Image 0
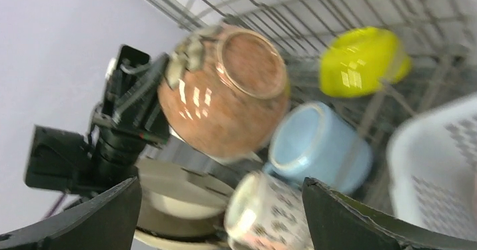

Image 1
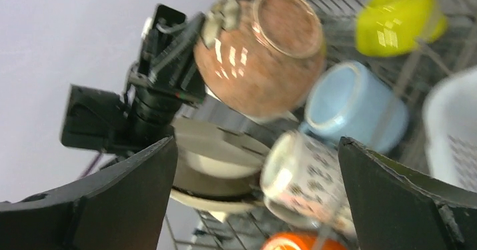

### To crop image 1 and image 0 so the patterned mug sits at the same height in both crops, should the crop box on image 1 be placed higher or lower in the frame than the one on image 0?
higher

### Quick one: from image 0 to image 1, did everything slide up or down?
up

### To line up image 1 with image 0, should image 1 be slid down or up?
down

